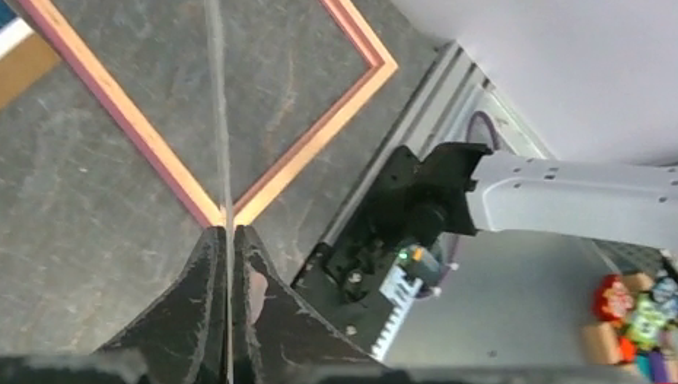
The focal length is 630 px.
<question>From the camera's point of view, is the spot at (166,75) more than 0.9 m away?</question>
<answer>no</answer>
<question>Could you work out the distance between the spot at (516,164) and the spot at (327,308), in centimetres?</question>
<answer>roughly 23.2 cm</answer>
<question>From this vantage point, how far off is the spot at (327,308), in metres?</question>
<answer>I'd estimate 0.659 m.</answer>
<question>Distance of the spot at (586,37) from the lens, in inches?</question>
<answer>About 31.9 in.</answer>
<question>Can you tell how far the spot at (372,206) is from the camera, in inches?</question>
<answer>Maybe 28.0 in.</answer>
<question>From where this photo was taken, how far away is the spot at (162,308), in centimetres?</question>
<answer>Around 9.1 cm.</answer>
